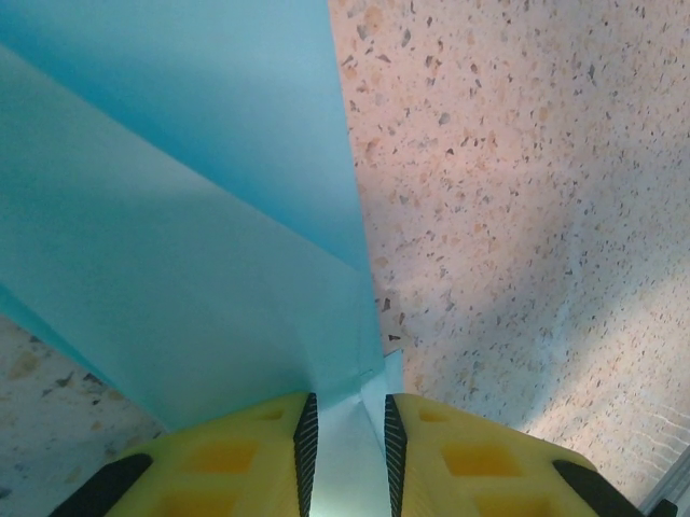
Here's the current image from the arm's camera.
> How much distance separates the camera from pixel (473,175)?
11.0 cm.
> what is distance between pixel (83,367) and pixel (272,459)
3.3 cm.
> dist pixel (473,175) to pixel (342,288)?
4.8 cm.
> Depth of pixel (342,288) from the viewer?
9.1 cm.
> distance camera pixel (456,427)
7.2 cm.
> What is the Euclidean distance between pixel (101,337) and pixel (369,176)?
5.8 cm.
> From this vantage point, how far off is pixel (272,459)?
6.3 cm.
